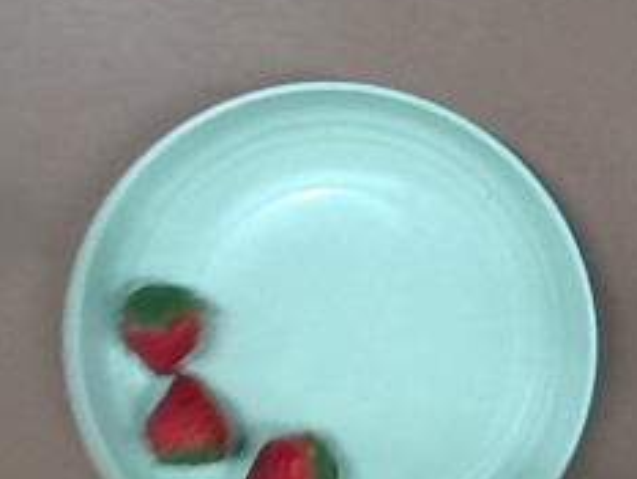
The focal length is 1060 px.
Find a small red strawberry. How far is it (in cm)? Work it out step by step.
Location: (165, 313)
Endpoints: (133, 352), (191, 294)
Span in the image = √((191 - 133)² + (352 - 294)²) = 82 px
True span ≈ 3.0 cm
Depth = focal length × true span / span in the image = 1060 × 3.0 / 82 = 38.8 cm
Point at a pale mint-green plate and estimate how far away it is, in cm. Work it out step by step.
Location: (389, 266)
Endpoints: (64, 343), (594, 343)
Span in the image = 594 - 64 = 530 px
True span ≈ 19.9 cm
Depth = focal length × true span / span in the image = 1060 × 19.9 / 530 = 39.8 cm
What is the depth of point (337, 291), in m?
0.418
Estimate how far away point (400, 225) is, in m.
0.414
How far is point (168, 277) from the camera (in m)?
0.413
